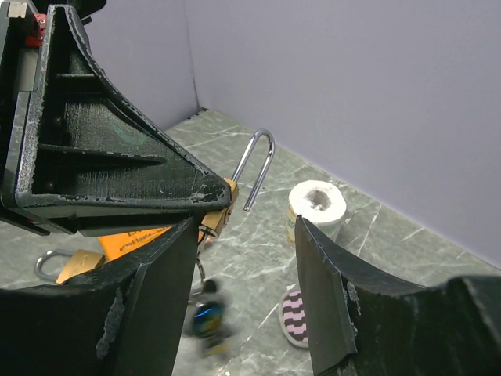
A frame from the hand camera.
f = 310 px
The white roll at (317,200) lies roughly 407 millimeters from the fingertips.
